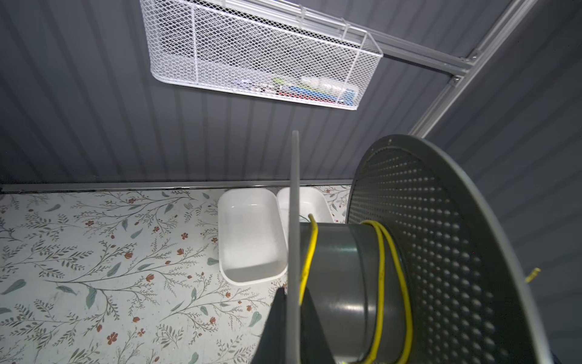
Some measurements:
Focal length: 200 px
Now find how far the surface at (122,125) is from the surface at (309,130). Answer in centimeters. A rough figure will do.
48cm
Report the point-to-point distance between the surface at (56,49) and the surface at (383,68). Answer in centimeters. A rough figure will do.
68cm
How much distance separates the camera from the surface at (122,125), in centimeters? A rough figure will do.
48cm
